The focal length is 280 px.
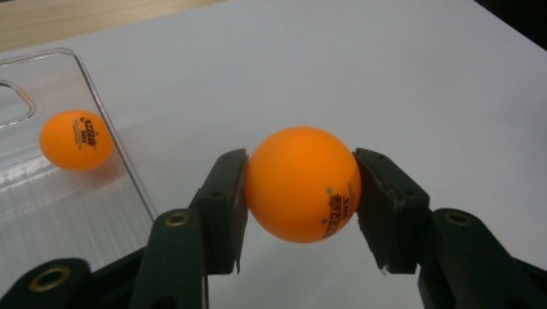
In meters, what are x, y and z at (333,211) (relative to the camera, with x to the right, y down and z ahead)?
(0.015, 0.014, 0.071)

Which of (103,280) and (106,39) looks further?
(106,39)

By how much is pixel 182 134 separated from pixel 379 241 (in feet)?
0.619

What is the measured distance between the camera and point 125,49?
26.1 centimetres

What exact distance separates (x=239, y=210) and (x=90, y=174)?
16.7 centimetres

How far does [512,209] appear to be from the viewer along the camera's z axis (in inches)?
10.01

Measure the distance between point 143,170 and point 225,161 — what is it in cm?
13.9

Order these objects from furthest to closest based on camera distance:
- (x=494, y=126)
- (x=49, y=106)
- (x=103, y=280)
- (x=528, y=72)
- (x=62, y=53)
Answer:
(x=528, y=72)
(x=494, y=126)
(x=62, y=53)
(x=49, y=106)
(x=103, y=280)

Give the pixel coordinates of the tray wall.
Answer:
(116, 146)

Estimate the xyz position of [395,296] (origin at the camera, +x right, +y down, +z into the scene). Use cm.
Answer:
(8.6, 10.1, 19.7)

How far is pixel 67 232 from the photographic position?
0.179m

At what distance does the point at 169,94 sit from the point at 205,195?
0.198m

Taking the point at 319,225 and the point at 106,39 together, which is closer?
the point at 319,225

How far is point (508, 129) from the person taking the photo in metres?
0.307

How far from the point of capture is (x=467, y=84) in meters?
0.333

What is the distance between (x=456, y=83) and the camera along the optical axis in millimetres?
329

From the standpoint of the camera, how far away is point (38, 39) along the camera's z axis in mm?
264

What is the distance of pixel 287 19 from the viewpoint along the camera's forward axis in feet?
1.075
